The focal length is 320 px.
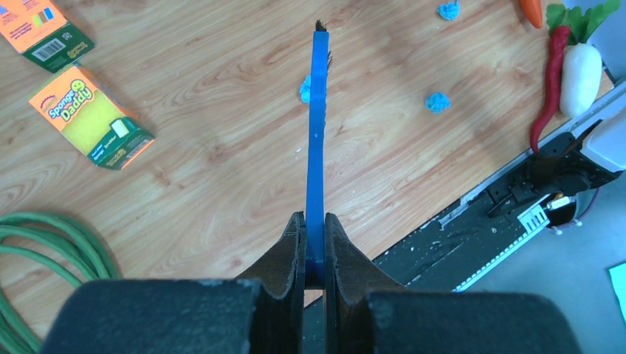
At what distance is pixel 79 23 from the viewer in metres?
0.471

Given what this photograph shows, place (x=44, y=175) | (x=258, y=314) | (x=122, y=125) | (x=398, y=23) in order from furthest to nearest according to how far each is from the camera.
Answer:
(x=398, y=23) > (x=44, y=175) > (x=122, y=125) > (x=258, y=314)

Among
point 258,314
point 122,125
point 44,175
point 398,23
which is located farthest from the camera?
point 398,23

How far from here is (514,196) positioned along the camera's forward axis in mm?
544

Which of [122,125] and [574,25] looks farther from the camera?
[574,25]

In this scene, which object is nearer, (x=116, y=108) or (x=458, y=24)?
(x=116, y=108)

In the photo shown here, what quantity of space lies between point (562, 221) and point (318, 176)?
1.990 ft

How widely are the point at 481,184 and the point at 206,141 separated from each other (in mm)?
465

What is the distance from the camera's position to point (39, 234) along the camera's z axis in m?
0.409

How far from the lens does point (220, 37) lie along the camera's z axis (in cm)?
50.1

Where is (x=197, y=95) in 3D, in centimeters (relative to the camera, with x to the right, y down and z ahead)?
(-18.7, -13.0, 49.0)

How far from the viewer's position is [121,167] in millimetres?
459

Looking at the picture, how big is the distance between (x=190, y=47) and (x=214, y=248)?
12.34 inches

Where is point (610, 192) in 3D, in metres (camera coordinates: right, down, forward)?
(0.541, 0.024, 0.586)

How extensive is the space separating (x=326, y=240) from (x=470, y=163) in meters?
0.516

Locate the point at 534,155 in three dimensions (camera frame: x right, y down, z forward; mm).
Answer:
(383, -44, 561)

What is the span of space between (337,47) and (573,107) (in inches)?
16.79

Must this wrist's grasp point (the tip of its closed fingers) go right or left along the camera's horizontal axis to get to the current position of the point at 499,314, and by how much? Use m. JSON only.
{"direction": "right", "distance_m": 0.020}

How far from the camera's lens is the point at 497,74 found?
57.0 cm

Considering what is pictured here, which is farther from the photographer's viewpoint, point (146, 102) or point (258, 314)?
point (146, 102)

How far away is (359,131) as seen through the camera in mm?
525

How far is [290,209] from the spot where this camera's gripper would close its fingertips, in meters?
0.355

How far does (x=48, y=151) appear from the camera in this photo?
454mm

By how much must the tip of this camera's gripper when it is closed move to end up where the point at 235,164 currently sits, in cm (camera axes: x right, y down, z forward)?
(-12.7, -4.1, 34.3)

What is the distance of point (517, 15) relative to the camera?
58.5 centimetres

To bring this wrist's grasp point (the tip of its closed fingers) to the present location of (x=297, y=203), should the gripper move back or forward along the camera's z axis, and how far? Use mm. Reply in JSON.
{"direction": "forward", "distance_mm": 353}

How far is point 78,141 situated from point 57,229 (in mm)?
141
